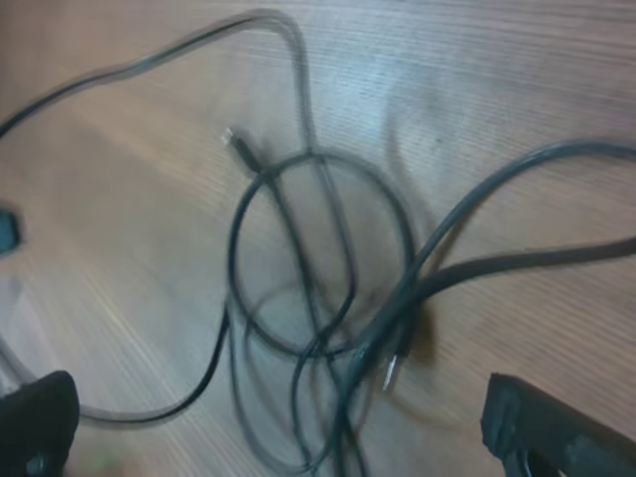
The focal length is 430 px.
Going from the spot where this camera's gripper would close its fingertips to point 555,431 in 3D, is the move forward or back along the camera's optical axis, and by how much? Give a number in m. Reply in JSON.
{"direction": "back", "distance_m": 0.019}

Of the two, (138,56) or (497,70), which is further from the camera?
(138,56)

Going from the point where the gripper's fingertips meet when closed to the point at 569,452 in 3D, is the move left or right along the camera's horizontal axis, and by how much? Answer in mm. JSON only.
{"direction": "right", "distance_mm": 48}

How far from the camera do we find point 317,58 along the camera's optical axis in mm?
237

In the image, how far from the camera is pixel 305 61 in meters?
0.242

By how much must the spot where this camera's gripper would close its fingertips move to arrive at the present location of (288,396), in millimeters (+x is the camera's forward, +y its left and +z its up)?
(151, 10, -56)

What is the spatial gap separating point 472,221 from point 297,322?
110 mm

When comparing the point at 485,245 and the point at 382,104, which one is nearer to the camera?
the point at 485,245

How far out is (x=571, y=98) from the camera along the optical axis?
16.4cm

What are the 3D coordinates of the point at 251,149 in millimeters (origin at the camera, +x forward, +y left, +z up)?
(268, 42, 56)

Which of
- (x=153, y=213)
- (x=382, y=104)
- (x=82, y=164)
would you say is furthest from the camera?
(x=82, y=164)

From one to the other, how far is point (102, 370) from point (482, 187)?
0.363 m

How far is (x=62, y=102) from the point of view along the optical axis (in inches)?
17.67

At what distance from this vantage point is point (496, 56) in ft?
0.593

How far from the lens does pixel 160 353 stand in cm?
32.5

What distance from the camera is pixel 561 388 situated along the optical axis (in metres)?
0.165

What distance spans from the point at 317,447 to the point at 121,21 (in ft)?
1.255

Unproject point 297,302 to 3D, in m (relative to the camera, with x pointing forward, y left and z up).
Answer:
(0.243, 0.012, -0.036)

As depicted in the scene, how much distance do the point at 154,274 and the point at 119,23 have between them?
234mm

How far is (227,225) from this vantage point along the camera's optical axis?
0.280 meters

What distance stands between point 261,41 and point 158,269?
7.23 inches

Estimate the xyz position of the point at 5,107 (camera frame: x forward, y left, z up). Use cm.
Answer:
(57.3, 44.2, 18.5)

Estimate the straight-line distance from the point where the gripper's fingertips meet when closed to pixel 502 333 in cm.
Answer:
11.6

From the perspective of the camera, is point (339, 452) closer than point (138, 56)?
Yes

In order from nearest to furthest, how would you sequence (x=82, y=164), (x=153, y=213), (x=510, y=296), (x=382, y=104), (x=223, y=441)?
(x=510, y=296) → (x=382, y=104) → (x=223, y=441) → (x=153, y=213) → (x=82, y=164)

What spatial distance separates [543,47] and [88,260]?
40.2 cm

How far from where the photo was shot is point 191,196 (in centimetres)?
30.4
